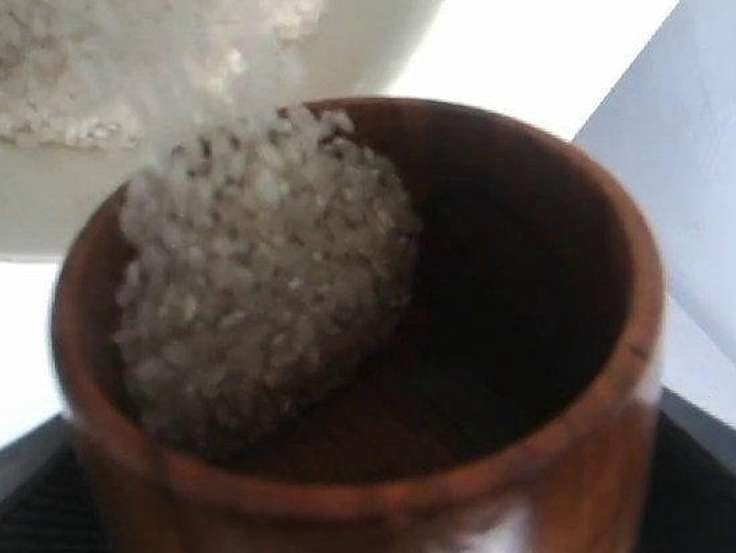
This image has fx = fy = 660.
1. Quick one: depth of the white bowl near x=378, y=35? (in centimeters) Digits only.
15.4
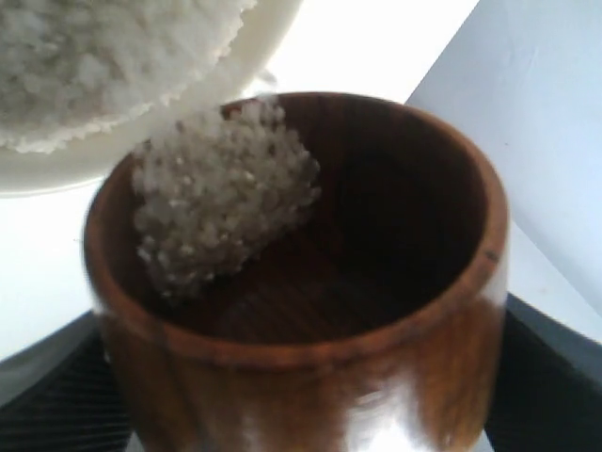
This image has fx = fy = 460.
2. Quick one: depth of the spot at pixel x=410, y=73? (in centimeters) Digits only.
39.9
